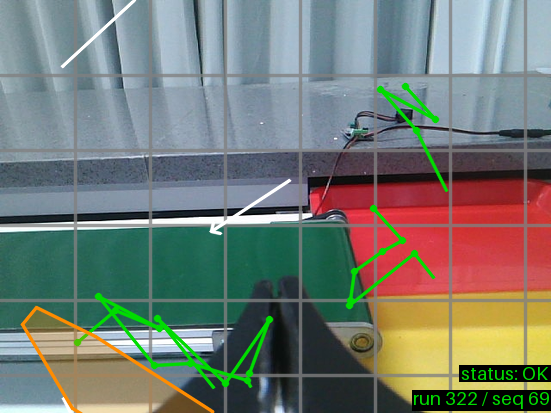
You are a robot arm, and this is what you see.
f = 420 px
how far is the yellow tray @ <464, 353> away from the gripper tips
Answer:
approximately 29.0 centimeters
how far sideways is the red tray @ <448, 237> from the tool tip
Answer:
right: 20.4 centimeters
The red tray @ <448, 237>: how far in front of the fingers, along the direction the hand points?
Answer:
approximately 36.5 centimeters
